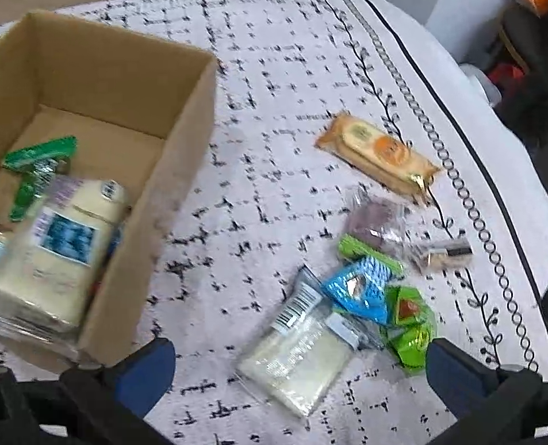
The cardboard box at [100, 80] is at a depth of 0.29 m.
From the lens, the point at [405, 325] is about 0.26 m away.
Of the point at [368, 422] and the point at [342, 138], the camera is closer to the point at [368, 422].
